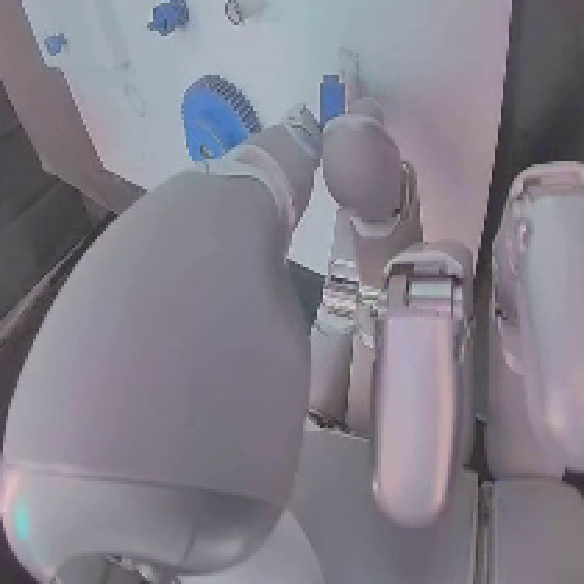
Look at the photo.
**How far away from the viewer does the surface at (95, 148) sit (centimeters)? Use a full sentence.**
From where the picture was taken, the surface at (95, 148) is about 37.5 centimeters away.

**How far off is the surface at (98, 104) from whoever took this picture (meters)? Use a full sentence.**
From the viewpoint of this photo, the surface at (98, 104) is 0.301 meters away.

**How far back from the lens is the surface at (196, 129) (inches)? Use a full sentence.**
The surface at (196, 129) sits 7.8 inches from the camera.

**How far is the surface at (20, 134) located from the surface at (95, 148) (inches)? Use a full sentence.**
The estimated distance from the surface at (95, 148) to the surface at (20, 134) is 38.3 inches.

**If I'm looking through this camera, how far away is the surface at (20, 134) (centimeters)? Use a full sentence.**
The range from the camera to the surface at (20, 134) is 101.3 centimeters.

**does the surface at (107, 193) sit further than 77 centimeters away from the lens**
No

